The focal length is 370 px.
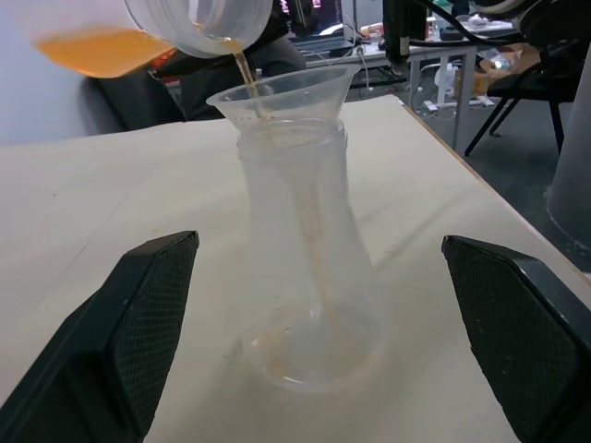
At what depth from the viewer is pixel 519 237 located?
0.281 m

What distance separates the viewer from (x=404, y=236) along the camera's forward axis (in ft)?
0.986

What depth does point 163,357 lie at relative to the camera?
7.6cm

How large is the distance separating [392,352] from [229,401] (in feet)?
0.304

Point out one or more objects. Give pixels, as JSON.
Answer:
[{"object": "small clear funnel", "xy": [286, 92]}, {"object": "clear bottle", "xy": [309, 278]}]

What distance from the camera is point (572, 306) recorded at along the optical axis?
0.063 metres

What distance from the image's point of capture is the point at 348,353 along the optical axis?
206 mm

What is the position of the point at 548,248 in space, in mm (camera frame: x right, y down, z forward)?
(185, 19, 263)

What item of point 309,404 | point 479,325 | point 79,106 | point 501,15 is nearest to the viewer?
point 479,325

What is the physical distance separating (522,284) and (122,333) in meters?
0.073

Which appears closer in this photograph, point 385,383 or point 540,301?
point 540,301

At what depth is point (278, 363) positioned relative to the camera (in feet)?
0.676

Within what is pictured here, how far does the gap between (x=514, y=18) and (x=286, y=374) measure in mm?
330

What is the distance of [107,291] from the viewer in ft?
0.214

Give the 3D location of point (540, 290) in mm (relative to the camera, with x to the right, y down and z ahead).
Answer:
(45, 12, 66)

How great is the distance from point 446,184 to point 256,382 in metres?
0.283

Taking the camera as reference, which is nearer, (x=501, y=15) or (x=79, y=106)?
(x=501, y=15)

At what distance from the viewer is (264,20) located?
0.153 meters
